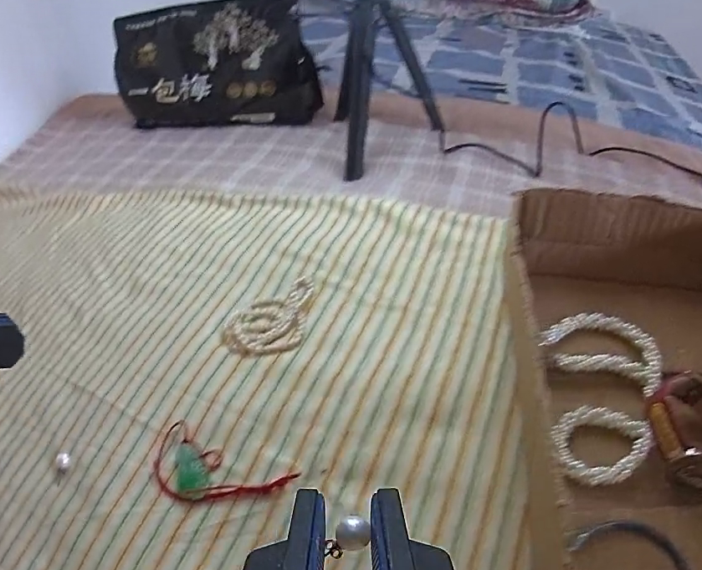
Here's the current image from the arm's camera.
Operator: Distance of the point at (636,38) from the lens? Roughly is fine.
Robot: 108cm.
Operator: Is the camera more than 15cm away from the point at (585,389)? Write 1 for yes and 0 for no.
Robot: 1
Operator: The point at (404,480) vs the point at (128,253), which is nearer the lens?
Robot: The point at (404,480).
Operator: distance between the point at (364,254) and the point at (585,389)? Roughly is fine.
Robot: 17cm.
Operator: How far is the point at (364,254) from where the picture was taken? Roughly is fine.
Robot: 35cm.
Operator: distance the point at (332,136) and the point at (458,26)
Roughly is fine.
Robot: 66cm.
Operator: What's the camera's distance to the point at (458,26)? Roughly is fine.
Robot: 97cm.
Operator: Let me know the depth of the point at (332,136). Roughly is fine.
Robot: 50cm.
